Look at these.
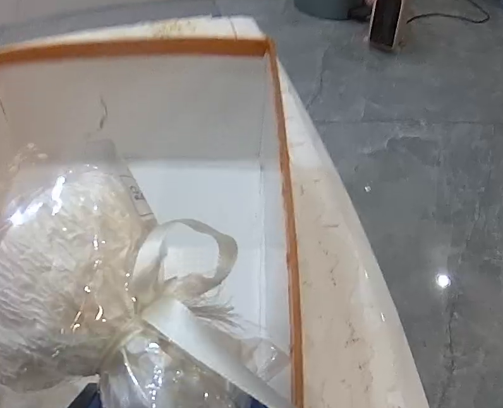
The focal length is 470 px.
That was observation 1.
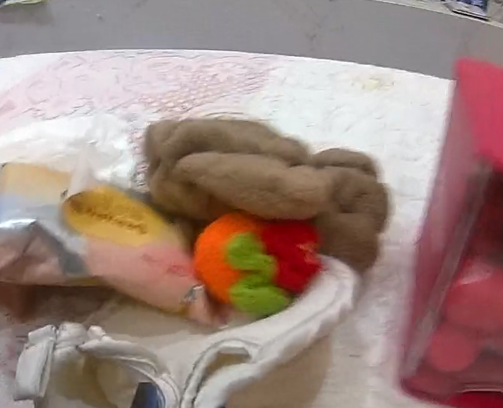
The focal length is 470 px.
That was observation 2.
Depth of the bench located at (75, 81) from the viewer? 483 mm
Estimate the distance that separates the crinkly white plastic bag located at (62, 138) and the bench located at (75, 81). 210 mm
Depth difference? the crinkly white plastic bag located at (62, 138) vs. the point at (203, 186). 100 mm
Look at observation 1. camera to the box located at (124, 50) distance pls 296 mm
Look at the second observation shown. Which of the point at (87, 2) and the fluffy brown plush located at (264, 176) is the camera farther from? the point at (87, 2)
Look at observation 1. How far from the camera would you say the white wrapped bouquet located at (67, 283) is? 103 mm
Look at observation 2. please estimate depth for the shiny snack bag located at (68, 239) 182 mm
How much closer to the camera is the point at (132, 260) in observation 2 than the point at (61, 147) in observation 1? 161 mm
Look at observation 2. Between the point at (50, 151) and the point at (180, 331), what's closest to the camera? the point at (180, 331)
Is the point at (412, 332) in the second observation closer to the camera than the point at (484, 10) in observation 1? yes
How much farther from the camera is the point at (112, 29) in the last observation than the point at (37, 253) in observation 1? 1582 mm
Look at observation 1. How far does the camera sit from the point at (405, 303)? 777 mm
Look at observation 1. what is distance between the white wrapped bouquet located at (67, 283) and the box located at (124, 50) 232 mm
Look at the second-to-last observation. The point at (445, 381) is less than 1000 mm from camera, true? yes
